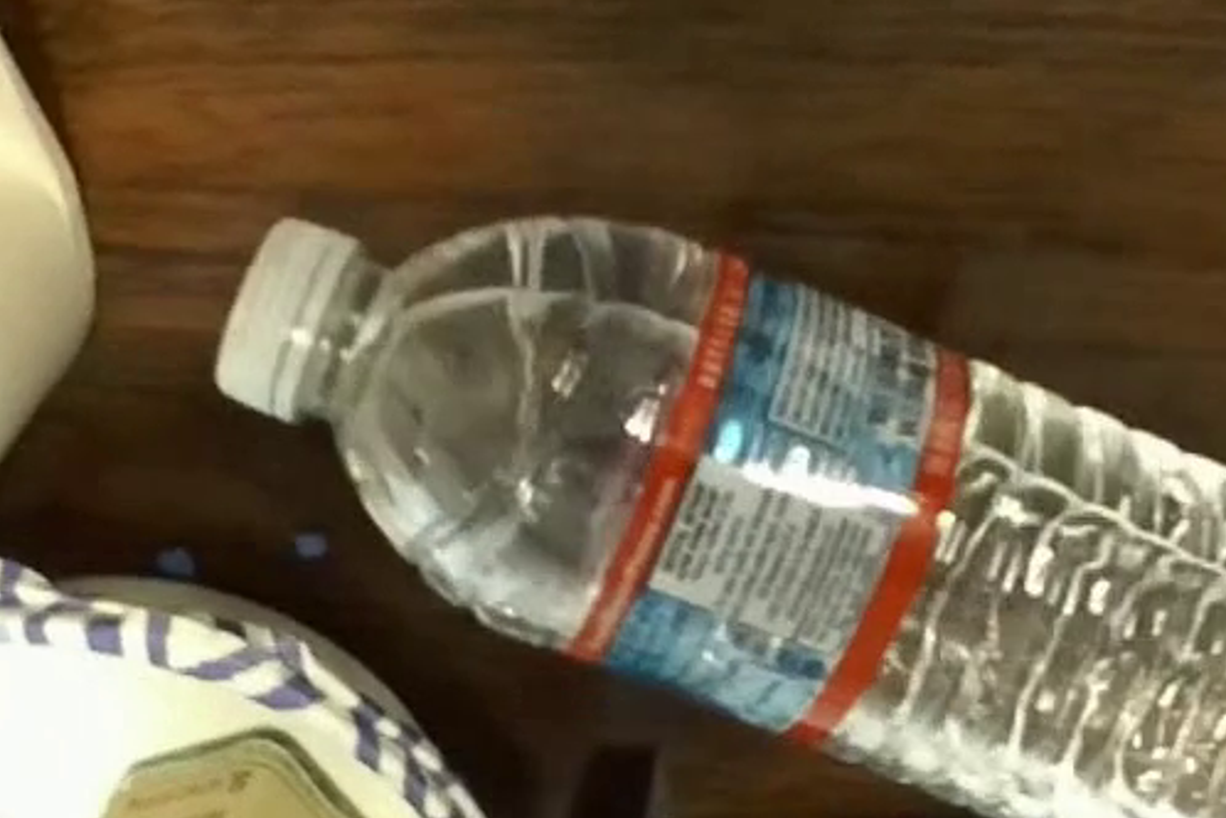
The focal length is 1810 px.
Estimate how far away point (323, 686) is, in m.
0.31
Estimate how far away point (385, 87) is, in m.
0.27
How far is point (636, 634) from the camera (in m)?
0.23
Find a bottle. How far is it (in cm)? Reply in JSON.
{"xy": [833, 528], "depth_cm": 22.2}
